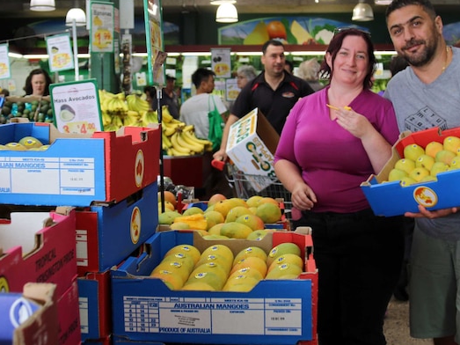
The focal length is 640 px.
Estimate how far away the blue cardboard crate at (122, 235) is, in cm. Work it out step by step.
Endpoints: (75, 245), (158, 216)
Physical size ≈ 24.9 cm
Apparent size = sqrt((158 - 75)^2 + (245 - 216)^2) = 88 px
Distance = focal length * physical size / apparent size = 640 * 24.9 / 88 = 181.1 cm
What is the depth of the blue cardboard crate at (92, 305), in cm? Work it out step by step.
Endpoints: (93, 272), (98, 339)
Physical size ≈ 18.8 cm
Apparent size = sqrt((98 - 93)^2 + (339 - 272)^2) = 67 px
Distance = focal length * physical size / apparent size = 640 * 18.8 / 67 = 179.6 cm
